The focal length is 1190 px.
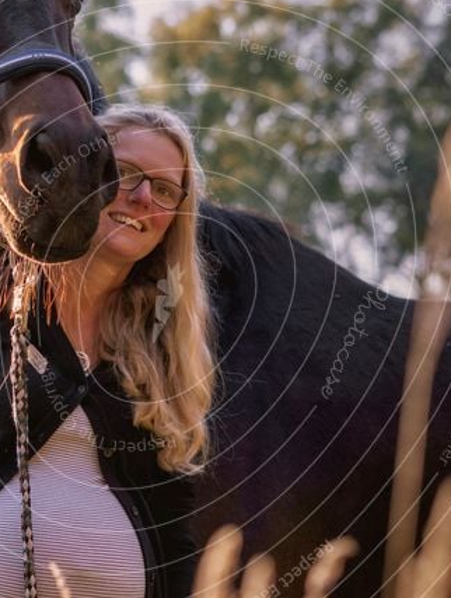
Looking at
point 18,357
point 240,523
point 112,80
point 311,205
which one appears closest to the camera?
point 18,357

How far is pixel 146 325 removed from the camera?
275 centimetres

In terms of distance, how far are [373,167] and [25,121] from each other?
11196mm

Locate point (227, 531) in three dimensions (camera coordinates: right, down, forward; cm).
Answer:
(1, 64, 329)

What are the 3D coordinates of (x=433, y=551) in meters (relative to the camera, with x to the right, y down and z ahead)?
(0.67, 0.81, 3.85)

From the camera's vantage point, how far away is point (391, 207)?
1442 centimetres

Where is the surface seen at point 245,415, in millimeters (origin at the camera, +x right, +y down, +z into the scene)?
(61, 353, 3624)

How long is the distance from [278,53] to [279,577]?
6.45 m

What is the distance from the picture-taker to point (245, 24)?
36.9 ft

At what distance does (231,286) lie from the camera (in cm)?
376

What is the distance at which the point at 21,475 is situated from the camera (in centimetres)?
242

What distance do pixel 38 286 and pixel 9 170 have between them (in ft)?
1.43

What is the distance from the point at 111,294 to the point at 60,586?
72cm

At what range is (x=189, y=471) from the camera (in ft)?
8.70

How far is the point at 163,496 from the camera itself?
2631mm

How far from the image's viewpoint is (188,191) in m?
2.72

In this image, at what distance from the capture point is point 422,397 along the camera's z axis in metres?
4.01

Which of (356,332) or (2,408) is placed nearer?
(2,408)

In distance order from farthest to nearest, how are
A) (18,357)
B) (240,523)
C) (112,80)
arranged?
(112,80)
(240,523)
(18,357)

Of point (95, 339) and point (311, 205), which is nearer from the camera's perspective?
point (95, 339)

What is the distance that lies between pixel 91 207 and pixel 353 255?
7.00 meters

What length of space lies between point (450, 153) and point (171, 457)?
1301mm

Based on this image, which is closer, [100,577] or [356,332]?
[100,577]
